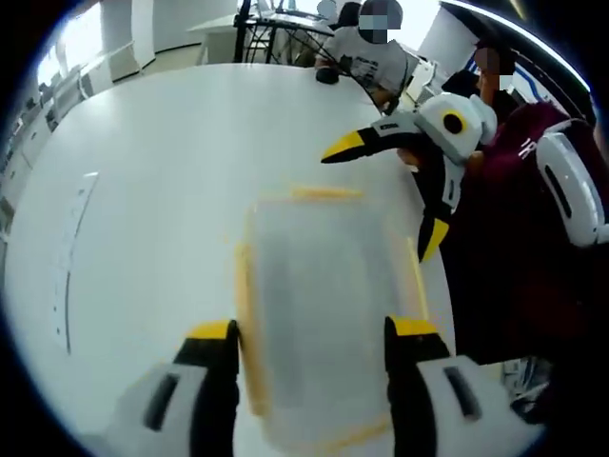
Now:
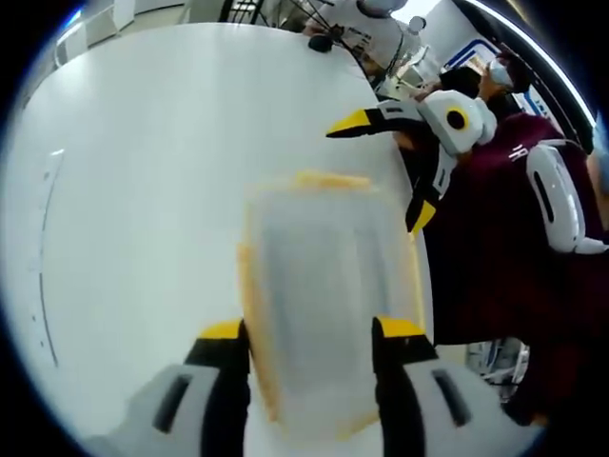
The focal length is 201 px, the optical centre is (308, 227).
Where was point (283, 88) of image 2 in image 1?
[295, 121]
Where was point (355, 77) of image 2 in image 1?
[364, 105]
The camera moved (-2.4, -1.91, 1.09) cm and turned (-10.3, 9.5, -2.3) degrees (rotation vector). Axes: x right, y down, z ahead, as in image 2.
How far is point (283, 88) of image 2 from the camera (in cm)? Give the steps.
Match in image 1: (295, 121)
Lens distortion: too large to triangulate
Estimated depth: about 26.6 cm
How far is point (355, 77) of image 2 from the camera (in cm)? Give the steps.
Match in image 1: (364, 105)
Lens distortion: too large to triangulate
Estimated depth: about 36.7 cm
